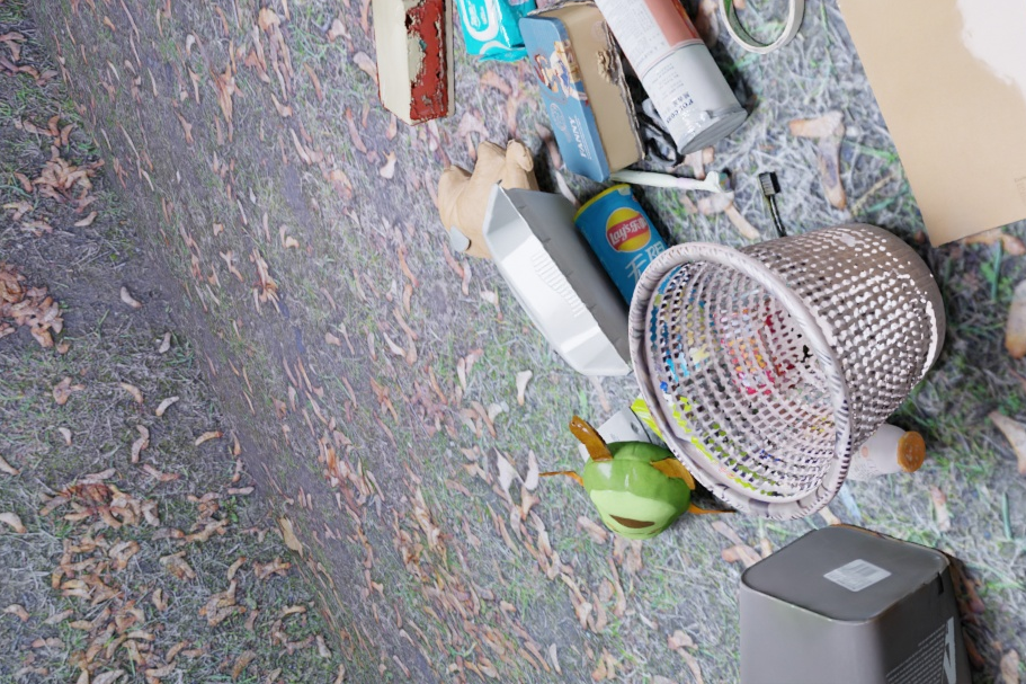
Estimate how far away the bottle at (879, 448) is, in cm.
92.2
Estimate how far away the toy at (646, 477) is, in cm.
116.1
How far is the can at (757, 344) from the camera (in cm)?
98.0
